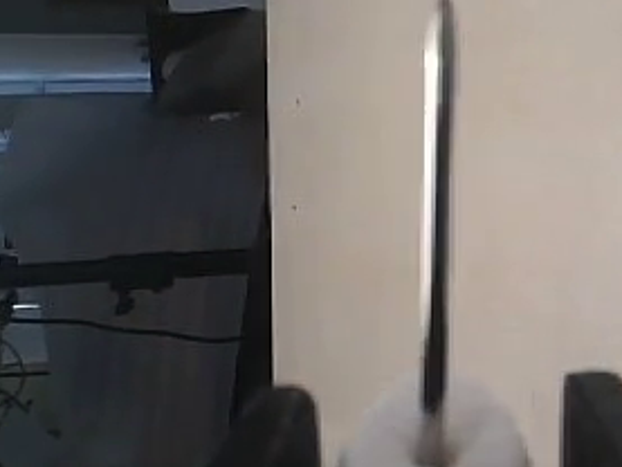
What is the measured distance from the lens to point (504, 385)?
40.1 centimetres

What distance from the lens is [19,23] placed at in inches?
85.42

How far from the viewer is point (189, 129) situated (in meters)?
1.970

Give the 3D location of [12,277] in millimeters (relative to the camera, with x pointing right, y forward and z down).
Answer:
(-404, 1577, 58)

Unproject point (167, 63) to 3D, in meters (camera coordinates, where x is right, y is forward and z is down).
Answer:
(-0.240, 1.880, -0.286)

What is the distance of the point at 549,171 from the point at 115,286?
134.6 centimetres

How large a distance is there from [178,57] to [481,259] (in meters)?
1.510

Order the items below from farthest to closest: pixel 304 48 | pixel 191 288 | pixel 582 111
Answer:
pixel 191 288 > pixel 304 48 > pixel 582 111

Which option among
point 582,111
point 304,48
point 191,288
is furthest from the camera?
point 191,288

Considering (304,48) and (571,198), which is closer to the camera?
(571,198)

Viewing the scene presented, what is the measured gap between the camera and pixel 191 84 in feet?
6.226

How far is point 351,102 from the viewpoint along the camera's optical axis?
2.025ft

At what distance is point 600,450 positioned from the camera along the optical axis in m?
0.097

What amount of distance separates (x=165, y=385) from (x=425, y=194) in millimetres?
1536

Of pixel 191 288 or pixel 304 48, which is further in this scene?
pixel 191 288

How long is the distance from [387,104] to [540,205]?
19.2 centimetres

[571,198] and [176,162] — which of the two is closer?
[571,198]

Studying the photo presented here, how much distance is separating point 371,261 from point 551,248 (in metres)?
0.225

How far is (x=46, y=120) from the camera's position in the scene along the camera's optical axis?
197.8cm

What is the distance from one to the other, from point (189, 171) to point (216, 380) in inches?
14.33

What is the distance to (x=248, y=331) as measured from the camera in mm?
1944

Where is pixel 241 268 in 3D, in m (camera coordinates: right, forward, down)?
(-0.105, 1.712, 0.052)

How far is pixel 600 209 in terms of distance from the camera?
32.3cm
